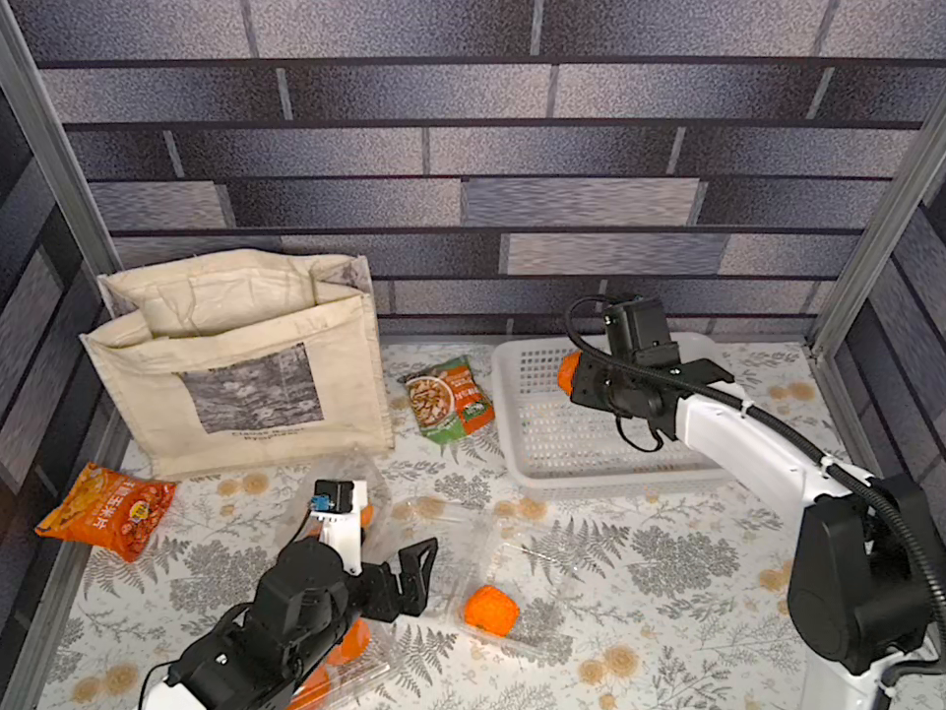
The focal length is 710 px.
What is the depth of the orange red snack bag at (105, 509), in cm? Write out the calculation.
Endpoints: (94, 545), (116, 473)
Real span: about 10.6 cm
Span in pixels = sqrt((116 - 94)^2 + (545 - 473)^2) = 75 px
Depth = focal length * real span / span in pixels = 710 * 10.6 / 75 = 100.3 cm
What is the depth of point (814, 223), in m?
1.108
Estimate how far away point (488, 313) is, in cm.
123.6
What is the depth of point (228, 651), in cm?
59.5
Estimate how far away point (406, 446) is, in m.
1.102
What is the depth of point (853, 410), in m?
1.203
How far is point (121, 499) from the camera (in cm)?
98.6
